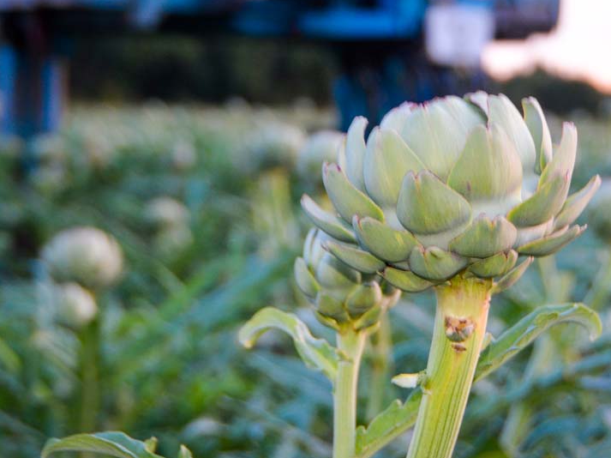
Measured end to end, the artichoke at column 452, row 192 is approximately 11.3 cm.
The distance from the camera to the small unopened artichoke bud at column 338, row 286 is 59.9 cm.
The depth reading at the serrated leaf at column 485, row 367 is 56.9 cm.
